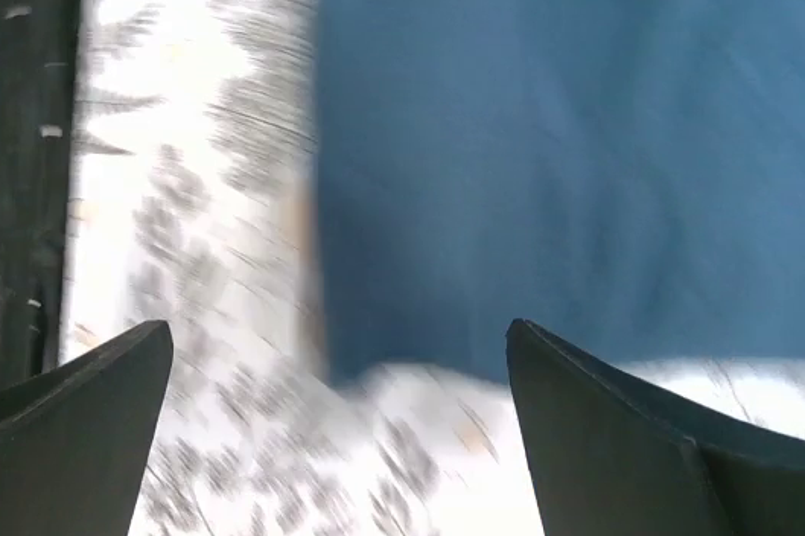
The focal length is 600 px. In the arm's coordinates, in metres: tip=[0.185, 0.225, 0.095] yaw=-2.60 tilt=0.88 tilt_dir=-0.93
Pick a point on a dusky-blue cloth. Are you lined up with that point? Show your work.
Dusky-blue cloth: at (574, 76)
Going straight down, the gripper lands at: (365, 308)
Gap right in the picture ≈ 0.078 m
Gap up in the picture ≈ 0.087 m
Picture right, in the arm's axes = (cos(yaw), sin(yaw)) = (cos(-2.60), sin(-2.60)) = (-0.857, -0.516)
Picture up, in the arm's axes = (-sin(yaw), cos(yaw)) = (0.516, -0.857)
Move = gap right * picture right + gap up * picture up = 0.078 * (-0.857, -0.516) + 0.087 * (0.516, -0.857) = (-0.022, -0.115) m
New position = tip + move = (0.185, 0.225) + (-0.022, -0.115) = (0.163, 0.110) m
Distance to move = sqrt((-0.022)^2 + (-0.115)^2) = 0.117 m
Lined up (within 0.02 m)? 0.117 >= 0.02, so no
